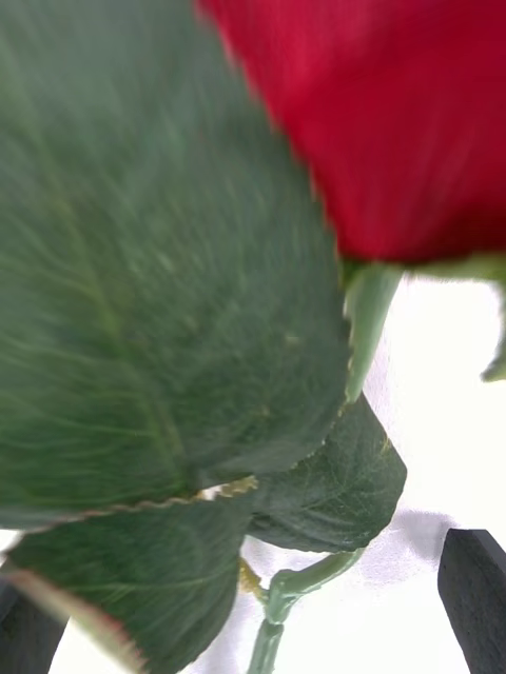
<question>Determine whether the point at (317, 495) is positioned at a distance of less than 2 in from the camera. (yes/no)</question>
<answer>No.</answer>
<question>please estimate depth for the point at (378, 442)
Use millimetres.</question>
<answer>77 mm.</answer>
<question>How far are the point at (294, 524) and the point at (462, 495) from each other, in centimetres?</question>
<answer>4.7 cm.</answer>
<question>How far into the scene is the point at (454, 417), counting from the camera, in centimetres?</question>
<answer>9.3 cm.</answer>
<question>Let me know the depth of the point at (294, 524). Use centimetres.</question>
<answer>7.7 cm.</answer>
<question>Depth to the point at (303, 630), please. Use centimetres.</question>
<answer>11.1 cm.</answer>
